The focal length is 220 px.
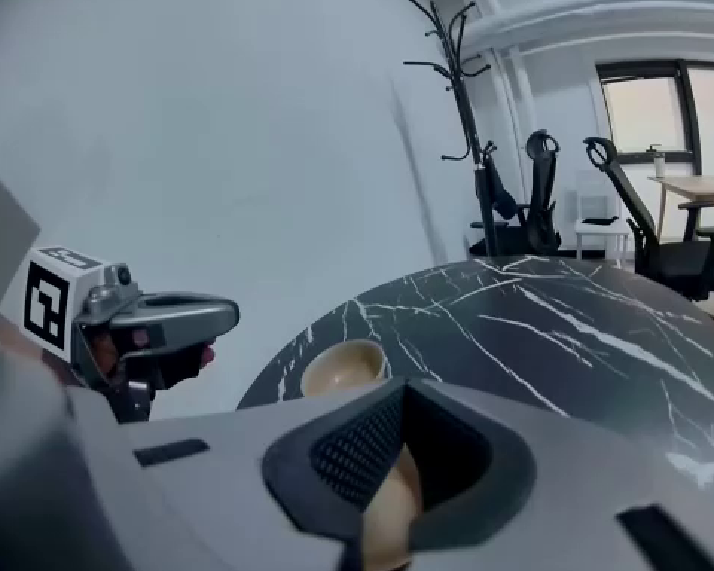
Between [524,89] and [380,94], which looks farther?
[524,89]

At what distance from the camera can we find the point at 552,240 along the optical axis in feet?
3.339

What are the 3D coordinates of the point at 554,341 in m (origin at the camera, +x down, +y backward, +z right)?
(0.087, -0.236, 0.273)

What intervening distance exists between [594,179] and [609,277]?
1.730 meters

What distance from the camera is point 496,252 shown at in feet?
2.754

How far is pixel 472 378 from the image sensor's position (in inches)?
10.03

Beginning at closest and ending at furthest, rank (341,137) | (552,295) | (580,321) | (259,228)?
(580,321) → (552,295) → (259,228) → (341,137)

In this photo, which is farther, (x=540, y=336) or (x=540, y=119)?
(x=540, y=119)

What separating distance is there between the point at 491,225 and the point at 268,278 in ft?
2.801

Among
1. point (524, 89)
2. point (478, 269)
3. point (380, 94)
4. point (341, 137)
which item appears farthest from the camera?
point (524, 89)

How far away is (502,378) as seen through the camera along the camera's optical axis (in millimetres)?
233

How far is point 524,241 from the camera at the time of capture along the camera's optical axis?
1082 millimetres

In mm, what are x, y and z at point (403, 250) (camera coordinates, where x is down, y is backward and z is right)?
(-157, -970, 207)

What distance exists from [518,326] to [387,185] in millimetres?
781

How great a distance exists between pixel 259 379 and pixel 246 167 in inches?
20.48

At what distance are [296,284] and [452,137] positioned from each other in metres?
1.420

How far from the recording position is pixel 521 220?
4.640ft

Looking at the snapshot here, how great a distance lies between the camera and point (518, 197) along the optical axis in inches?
59.45

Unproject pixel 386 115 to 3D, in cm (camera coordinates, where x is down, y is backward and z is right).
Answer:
(-77.0, -84.6, 9.9)

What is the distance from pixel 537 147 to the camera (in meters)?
0.830

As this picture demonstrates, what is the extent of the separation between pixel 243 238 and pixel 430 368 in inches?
21.16

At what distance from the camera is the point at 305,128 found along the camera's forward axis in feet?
2.087

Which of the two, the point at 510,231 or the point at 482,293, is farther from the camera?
the point at 510,231
